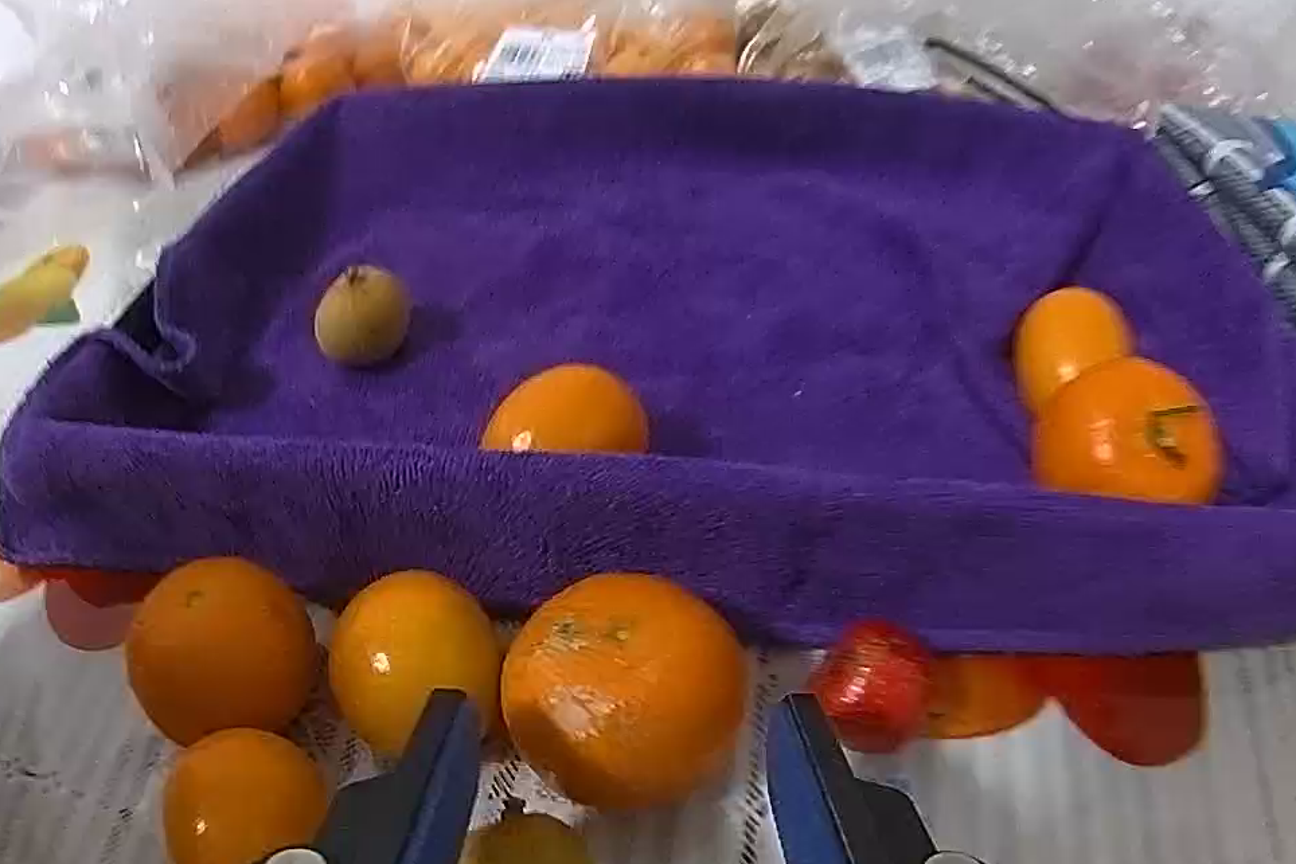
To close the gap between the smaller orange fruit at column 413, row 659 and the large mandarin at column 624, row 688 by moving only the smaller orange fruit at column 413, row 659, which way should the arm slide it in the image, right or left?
right
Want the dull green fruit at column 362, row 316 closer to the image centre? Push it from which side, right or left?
left
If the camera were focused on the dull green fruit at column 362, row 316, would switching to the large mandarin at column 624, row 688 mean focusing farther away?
no
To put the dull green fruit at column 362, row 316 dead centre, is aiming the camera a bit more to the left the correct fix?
yes
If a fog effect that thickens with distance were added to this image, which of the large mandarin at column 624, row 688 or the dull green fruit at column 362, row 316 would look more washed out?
the dull green fruit
